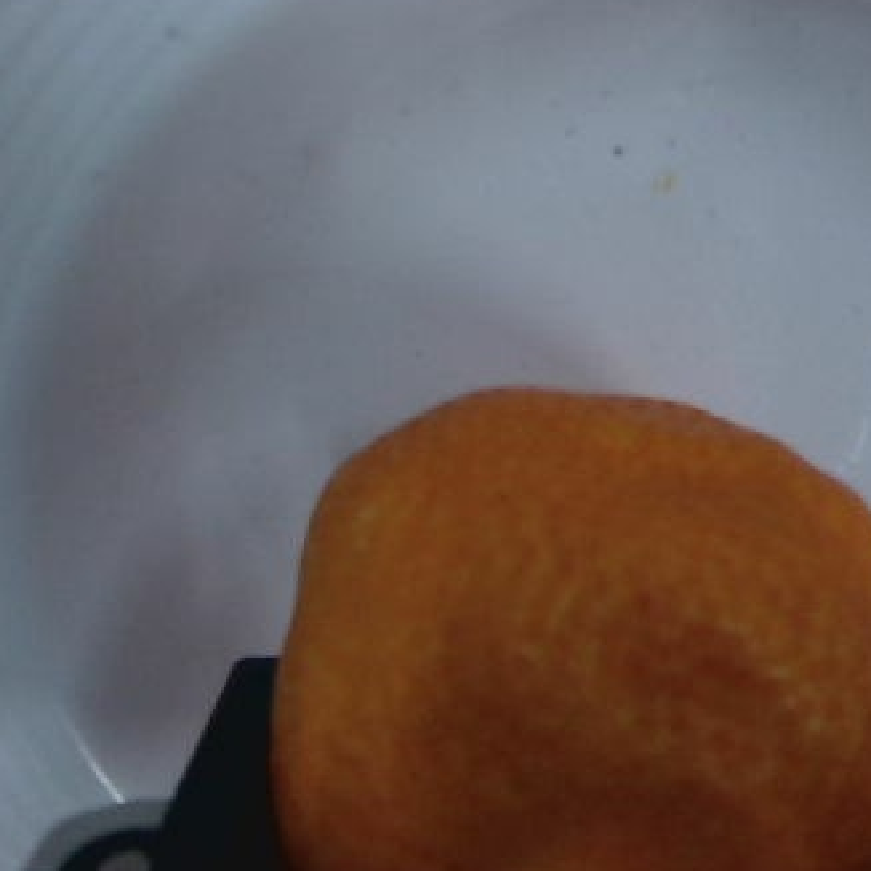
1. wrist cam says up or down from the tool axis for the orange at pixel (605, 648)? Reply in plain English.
For the jaws to point directly at the orange at pixel (605, 648), the camera frame direction is up.
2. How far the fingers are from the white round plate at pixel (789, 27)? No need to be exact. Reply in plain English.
From the fingertips, the distance to the white round plate at pixel (789, 27) comes to 9cm.
